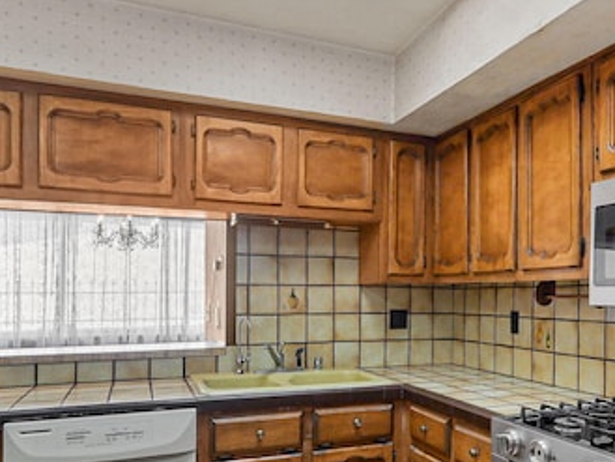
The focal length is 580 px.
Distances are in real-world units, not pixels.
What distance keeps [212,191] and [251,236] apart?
1.47ft

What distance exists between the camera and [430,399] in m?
2.20

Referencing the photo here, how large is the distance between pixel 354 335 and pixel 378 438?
2.35ft

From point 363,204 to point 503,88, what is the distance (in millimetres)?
861

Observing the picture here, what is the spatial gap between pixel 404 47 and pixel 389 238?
866 millimetres

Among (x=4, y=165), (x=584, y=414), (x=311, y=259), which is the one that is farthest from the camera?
(x=311, y=259)

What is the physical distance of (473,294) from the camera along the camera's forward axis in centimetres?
298

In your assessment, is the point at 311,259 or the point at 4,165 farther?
the point at 311,259

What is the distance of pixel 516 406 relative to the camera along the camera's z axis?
6.15 feet

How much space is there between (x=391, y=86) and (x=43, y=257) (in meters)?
3.25

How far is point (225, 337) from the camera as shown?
2.76 metres

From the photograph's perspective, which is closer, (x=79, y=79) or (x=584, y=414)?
(x=584, y=414)

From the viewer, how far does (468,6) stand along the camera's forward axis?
2.16 metres

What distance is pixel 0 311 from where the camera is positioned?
481cm

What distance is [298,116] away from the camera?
274 centimetres

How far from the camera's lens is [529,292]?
2.50 meters

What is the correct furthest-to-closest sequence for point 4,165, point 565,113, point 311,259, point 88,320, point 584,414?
1. point 88,320
2. point 311,259
3. point 4,165
4. point 565,113
5. point 584,414

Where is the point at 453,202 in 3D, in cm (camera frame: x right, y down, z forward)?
(71, -13, 275)

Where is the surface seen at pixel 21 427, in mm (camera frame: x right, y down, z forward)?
(-943, 669, 2075)

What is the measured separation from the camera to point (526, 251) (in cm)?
217

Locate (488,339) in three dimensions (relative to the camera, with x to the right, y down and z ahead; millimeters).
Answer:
(915, 544, 2796)

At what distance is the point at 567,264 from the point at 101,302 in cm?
374
